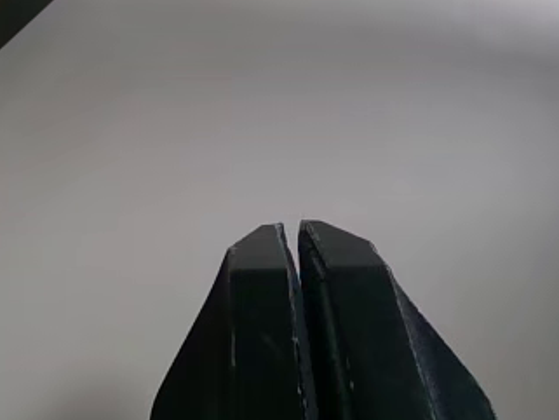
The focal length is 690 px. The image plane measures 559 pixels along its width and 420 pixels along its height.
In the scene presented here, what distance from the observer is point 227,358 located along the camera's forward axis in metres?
0.07

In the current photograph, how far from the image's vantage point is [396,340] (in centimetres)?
7.0

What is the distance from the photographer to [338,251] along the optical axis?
0.273 feet

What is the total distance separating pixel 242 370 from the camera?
6.6cm

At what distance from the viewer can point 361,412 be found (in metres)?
0.06

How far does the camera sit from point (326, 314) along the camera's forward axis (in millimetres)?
73

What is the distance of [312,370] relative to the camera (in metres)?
0.07

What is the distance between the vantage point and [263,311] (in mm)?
73
